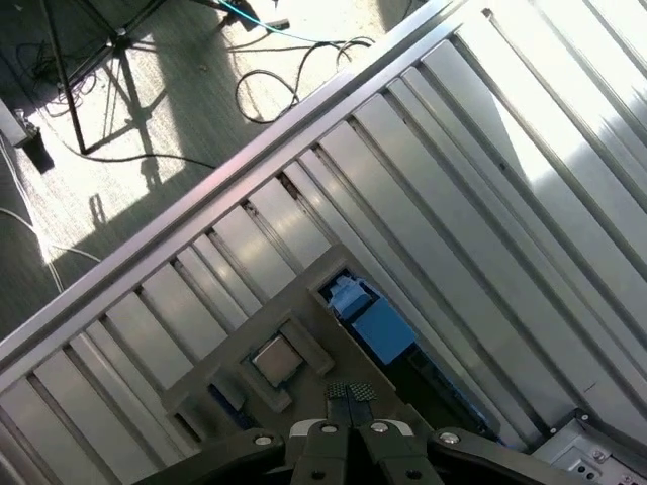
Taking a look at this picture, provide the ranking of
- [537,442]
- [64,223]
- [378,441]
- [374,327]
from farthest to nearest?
[64,223] → [537,442] → [374,327] → [378,441]

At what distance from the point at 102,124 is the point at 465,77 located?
1.16m

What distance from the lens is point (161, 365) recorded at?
0.35 m

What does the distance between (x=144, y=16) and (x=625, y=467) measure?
1.45m

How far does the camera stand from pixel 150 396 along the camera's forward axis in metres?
0.35

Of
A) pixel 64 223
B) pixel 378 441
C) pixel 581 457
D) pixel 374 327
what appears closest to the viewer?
pixel 378 441

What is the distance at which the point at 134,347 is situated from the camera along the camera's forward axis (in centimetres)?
34.8

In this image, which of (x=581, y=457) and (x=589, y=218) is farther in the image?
(x=589, y=218)

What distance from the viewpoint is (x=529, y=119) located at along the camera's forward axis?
14.22 inches

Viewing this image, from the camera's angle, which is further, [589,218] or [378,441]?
[589,218]

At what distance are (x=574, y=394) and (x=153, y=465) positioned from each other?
0.38 metres

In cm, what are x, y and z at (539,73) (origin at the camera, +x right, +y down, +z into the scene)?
(20.0, -15.9, 36.3)

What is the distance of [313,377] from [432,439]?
24.1 cm

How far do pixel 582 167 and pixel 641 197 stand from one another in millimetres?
60

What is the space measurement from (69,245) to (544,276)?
49.59 inches

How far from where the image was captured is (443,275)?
1.164 ft

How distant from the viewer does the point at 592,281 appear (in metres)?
0.36

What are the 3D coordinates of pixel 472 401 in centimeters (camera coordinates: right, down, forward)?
(13.1, 13.3, 34.4)

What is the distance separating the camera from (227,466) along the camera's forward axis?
3.82 inches

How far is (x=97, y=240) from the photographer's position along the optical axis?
3.892ft

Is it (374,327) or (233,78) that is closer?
(374,327)

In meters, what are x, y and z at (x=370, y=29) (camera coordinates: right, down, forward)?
(0.153, -0.672, 1.231)

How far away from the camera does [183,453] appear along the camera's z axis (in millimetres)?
335
